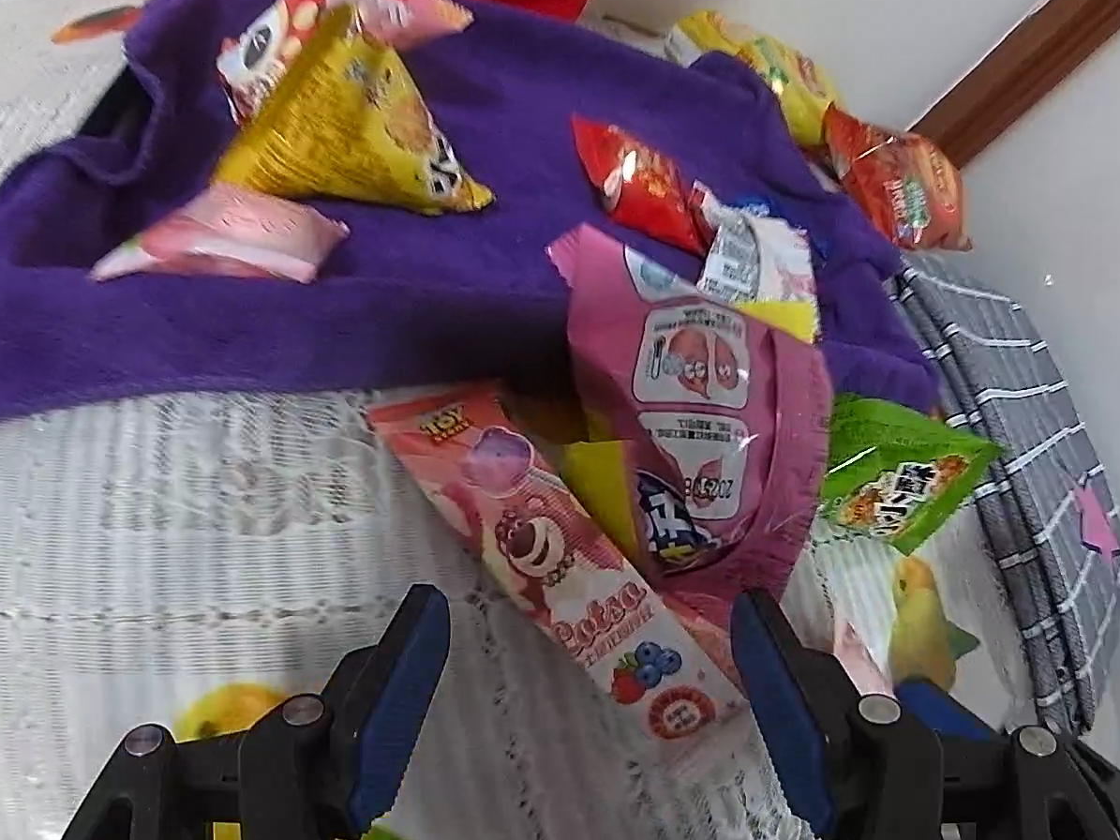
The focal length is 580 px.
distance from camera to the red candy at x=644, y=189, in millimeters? 211mm
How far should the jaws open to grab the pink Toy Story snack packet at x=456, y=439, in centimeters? 2.6cm
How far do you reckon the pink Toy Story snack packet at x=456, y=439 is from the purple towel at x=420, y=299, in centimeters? 3.4cm
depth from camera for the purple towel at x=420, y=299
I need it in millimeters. 126mm
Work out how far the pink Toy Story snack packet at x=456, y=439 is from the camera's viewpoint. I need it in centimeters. 13.6cm
